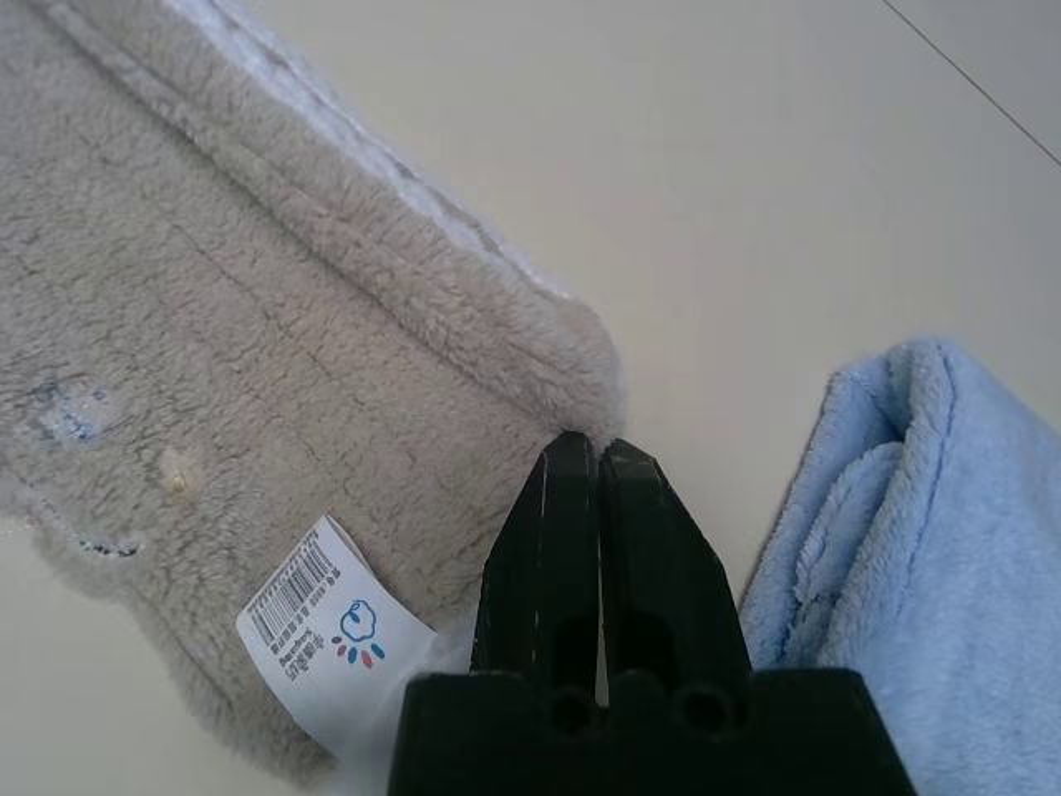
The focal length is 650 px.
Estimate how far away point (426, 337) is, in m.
0.145
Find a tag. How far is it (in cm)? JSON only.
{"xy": [329, 639], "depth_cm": 11.4}
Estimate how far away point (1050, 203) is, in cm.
27.6
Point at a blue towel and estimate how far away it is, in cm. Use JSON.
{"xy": [907, 572], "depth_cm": 12.9}
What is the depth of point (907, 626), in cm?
12.3
